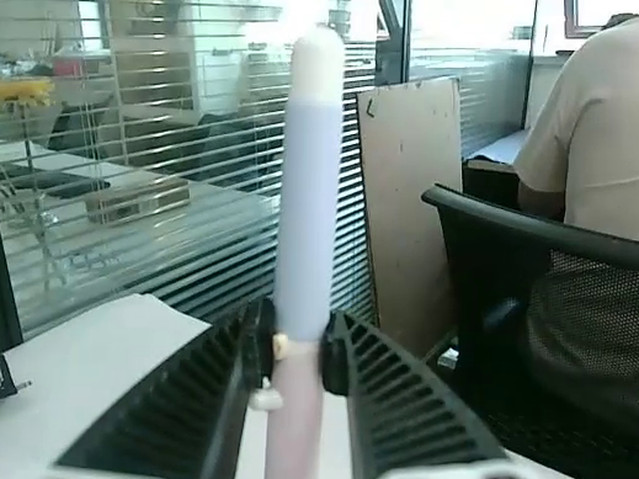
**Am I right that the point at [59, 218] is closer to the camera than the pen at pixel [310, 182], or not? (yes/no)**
no

